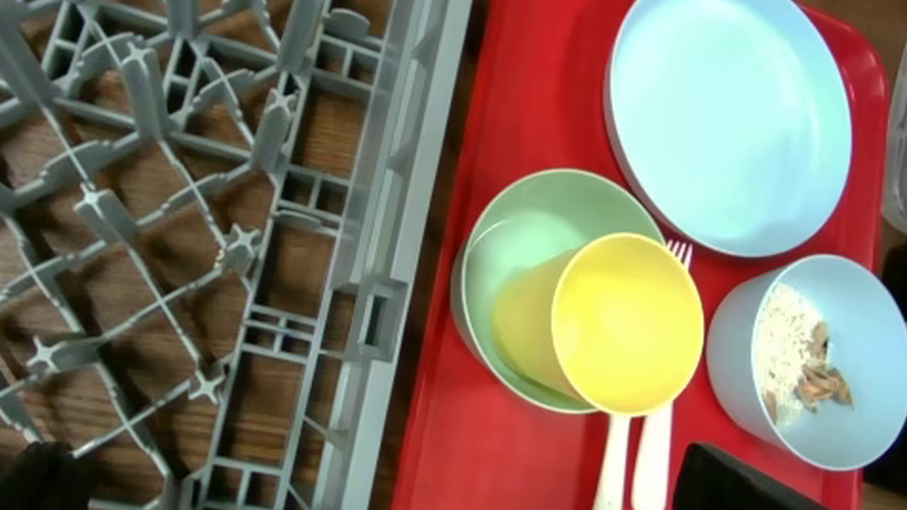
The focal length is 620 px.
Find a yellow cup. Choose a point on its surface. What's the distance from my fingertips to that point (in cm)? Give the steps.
Where the fingertips would meet: at (375, 475), depth ≈ 9.5 cm
Yellow cup: at (598, 320), depth ≈ 32.0 cm
Ahead = object depth - fingertip depth = 32.0 - 9.5 = 22.5 cm
Right of the fingertips ≈ 11.4 cm
Down from the fingertips ≈ -0.1 cm
Straight-line distance = √(ahead² + right² + down²) = √(22.5² + 11.4² + (-0.1)²) = 25.2 cm
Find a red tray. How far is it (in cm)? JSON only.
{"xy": [501, 457], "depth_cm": 33.2}
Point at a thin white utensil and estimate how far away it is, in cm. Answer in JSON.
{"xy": [649, 495], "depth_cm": 34.5}
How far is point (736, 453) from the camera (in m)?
0.374
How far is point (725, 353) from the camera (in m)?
0.357
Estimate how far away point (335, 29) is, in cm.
31.3
